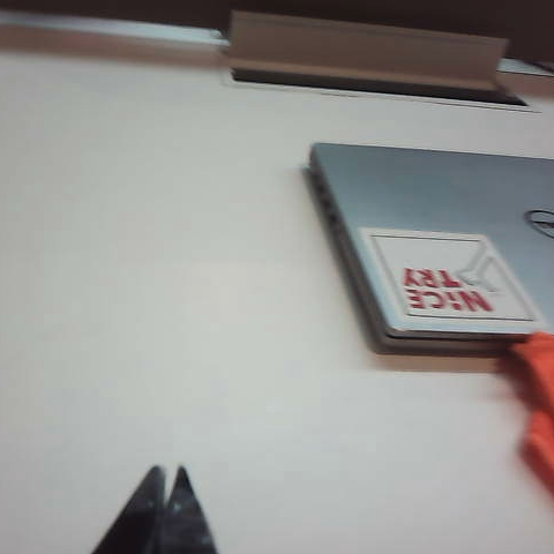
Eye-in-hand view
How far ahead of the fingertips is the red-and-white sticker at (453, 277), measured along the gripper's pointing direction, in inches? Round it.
9
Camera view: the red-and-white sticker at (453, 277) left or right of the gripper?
right
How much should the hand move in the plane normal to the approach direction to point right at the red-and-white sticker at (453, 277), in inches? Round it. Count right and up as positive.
6, -3
